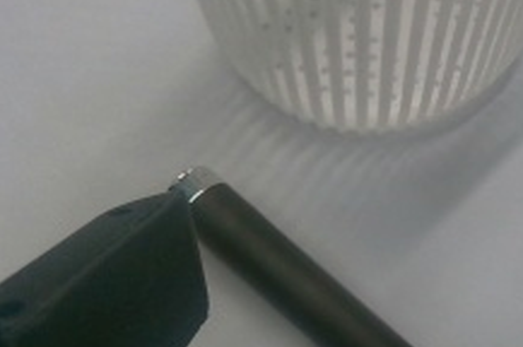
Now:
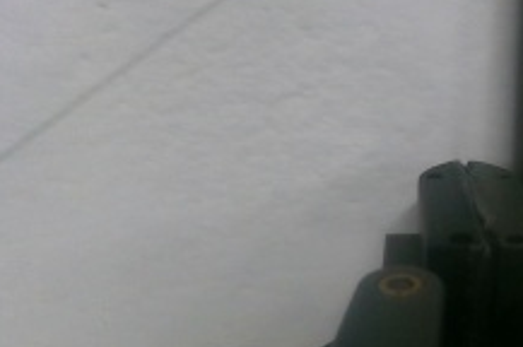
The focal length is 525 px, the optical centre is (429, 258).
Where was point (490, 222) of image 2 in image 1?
moved
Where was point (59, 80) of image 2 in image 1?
out of view
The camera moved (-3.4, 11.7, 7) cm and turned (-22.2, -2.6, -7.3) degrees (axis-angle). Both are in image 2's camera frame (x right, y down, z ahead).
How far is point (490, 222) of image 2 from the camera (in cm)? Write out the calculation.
Match in image 1: it moved, so can't triangulate
Estimated depth ≈ 8.5 cm
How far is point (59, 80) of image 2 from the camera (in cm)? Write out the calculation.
Match in image 1: out of view, so can't triangulate
Estimated depth ≈ 9.8 cm
